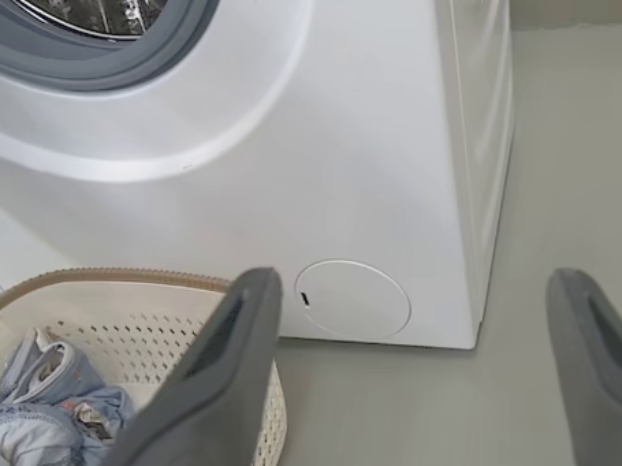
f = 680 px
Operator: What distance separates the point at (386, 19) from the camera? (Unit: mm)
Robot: 415 millimetres
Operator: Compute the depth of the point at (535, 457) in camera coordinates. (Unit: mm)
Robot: 535 millimetres
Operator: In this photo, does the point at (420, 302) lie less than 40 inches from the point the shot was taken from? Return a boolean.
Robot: true
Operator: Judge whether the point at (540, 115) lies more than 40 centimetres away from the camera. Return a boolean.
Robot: true
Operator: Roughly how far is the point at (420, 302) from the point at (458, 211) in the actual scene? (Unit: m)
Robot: 0.112 metres
